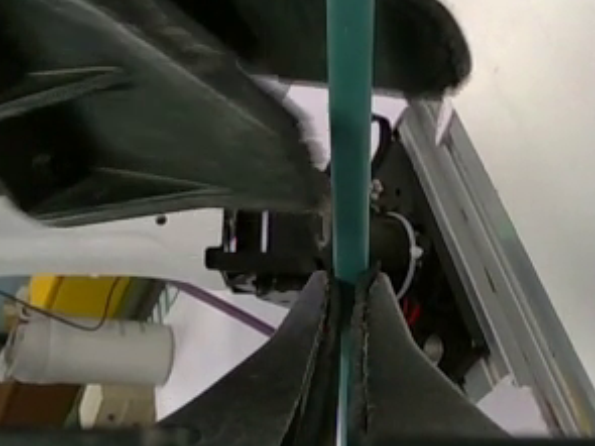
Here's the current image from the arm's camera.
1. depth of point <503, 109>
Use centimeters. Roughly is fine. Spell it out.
fifty-one centimetres
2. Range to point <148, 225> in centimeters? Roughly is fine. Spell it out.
forty-eight centimetres
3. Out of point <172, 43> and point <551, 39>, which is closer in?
point <172, 43>
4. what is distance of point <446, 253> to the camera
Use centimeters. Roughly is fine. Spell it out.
fifty-four centimetres
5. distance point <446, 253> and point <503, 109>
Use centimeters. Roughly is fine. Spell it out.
ten centimetres
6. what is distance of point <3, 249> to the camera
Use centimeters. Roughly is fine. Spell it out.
forty-eight centimetres
